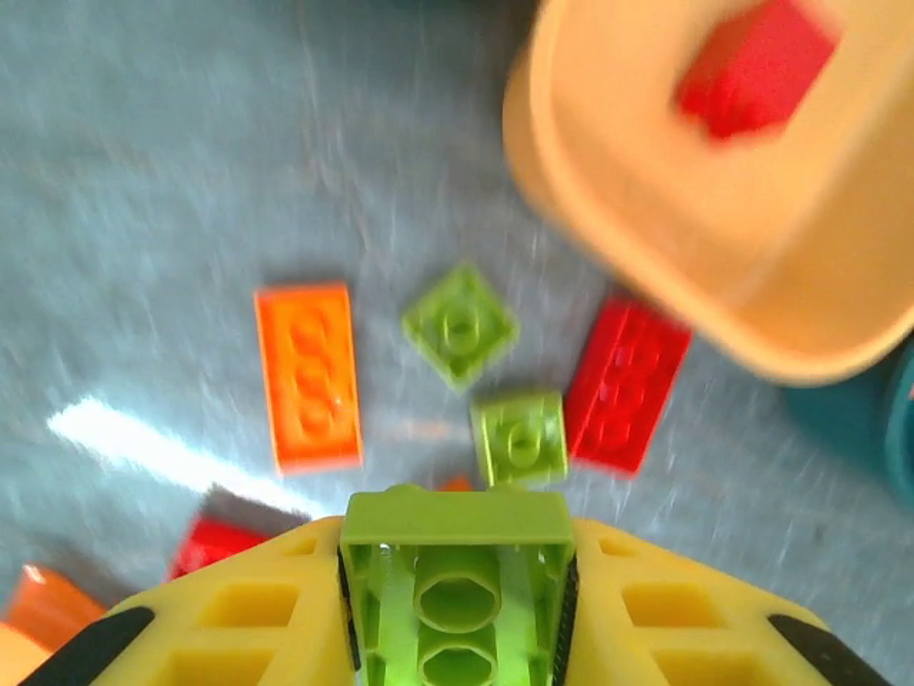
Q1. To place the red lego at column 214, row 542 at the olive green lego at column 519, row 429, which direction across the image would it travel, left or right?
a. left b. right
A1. b

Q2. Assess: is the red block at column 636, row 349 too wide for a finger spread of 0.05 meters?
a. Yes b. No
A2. b

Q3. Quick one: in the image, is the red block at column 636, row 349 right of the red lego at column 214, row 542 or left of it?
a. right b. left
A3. a

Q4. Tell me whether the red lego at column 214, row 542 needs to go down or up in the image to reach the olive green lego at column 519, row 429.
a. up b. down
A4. a

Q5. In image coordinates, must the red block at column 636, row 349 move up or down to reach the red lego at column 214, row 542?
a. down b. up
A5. a

